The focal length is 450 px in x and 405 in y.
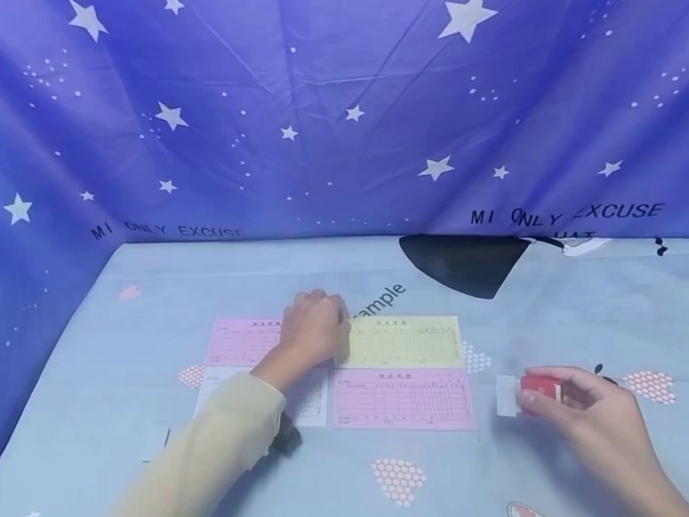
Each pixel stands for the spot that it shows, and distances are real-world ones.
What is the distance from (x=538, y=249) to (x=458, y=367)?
0.813ft

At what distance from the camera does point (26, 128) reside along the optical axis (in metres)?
0.557

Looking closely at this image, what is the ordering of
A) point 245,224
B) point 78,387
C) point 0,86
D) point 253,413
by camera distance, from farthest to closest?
point 245,224, point 78,387, point 0,86, point 253,413

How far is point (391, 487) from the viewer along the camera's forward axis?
0.489m

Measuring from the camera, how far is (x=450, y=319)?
0.627 m

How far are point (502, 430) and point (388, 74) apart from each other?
0.451m

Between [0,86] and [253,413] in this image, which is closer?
[253,413]

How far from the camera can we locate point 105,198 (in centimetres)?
69.1

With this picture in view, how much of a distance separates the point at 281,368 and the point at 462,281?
313mm

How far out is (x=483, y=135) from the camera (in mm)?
568

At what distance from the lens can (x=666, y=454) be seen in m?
0.497

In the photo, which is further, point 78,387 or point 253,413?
point 78,387

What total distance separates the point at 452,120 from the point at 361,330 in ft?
1.041

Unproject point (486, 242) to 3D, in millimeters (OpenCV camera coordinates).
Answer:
(218, -27, 719)

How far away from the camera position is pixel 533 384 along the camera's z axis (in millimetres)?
447

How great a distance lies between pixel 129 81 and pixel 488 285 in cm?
56.0

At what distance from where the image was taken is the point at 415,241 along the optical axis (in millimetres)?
729

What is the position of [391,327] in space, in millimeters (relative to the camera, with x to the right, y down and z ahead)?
(64, 106, 626)

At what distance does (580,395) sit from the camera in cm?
44.7

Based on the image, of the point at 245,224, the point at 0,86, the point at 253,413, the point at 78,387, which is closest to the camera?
the point at 253,413

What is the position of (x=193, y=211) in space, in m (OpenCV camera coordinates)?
(-0.240, -0.082, 0.697)

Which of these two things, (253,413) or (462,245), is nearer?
(253,413)

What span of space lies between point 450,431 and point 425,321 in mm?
159
